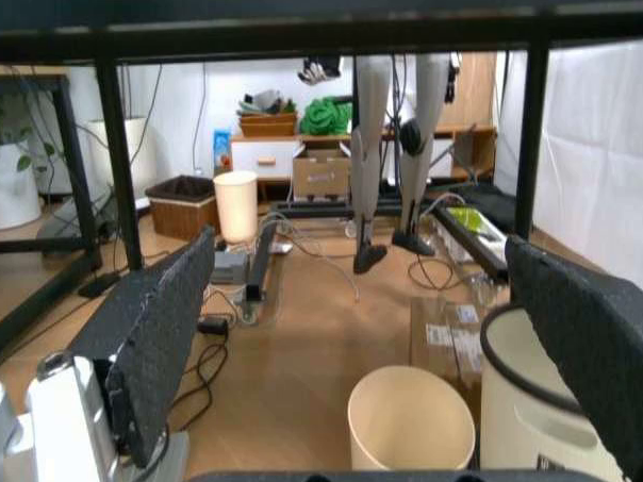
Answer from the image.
- pixel (376, 437) depth (from camera): 76 centimetres
- depth margin pixel (132, 85) over pixel (576, 206): 95 centimetres
- range pixel (251, 318) to the cream bin seen at (410, 418): 77 centimetres
- closest between pixel (251, 318) and the cream bin seen at (410, 418): the cream bin seen at (410, 418)
